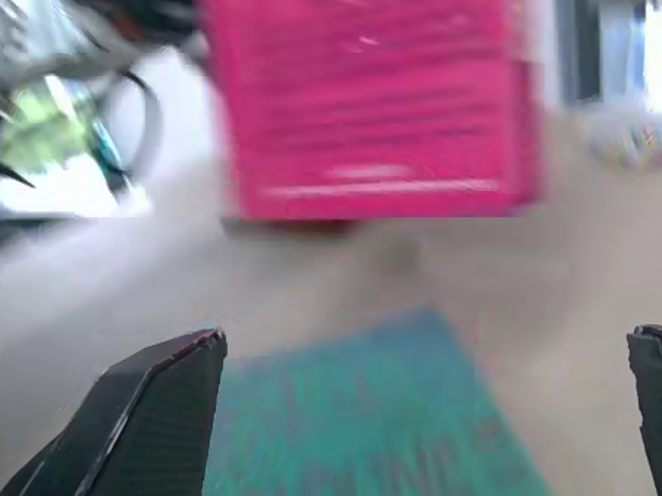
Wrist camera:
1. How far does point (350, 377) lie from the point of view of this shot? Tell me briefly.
About 30.5 cm.
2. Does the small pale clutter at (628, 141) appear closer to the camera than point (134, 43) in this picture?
no
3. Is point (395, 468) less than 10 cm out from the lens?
no
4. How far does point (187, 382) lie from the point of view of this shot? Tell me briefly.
Looks like 8.6 cm.
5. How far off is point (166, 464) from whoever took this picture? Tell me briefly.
Its depth is about 7.5 cm.
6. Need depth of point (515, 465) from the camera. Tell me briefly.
Roughly 22.1 cm.
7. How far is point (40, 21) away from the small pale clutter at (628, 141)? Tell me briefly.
Roughly 44.9 cm.
